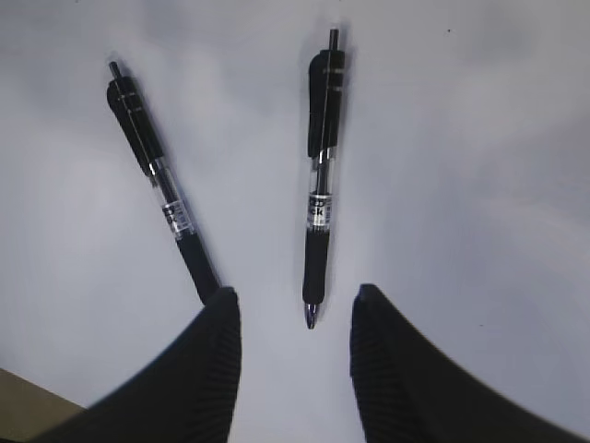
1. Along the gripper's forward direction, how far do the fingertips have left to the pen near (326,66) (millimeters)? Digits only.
111
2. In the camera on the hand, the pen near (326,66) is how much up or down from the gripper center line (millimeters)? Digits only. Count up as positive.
45
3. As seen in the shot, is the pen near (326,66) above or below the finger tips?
above
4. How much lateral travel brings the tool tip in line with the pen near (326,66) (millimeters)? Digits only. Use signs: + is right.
18
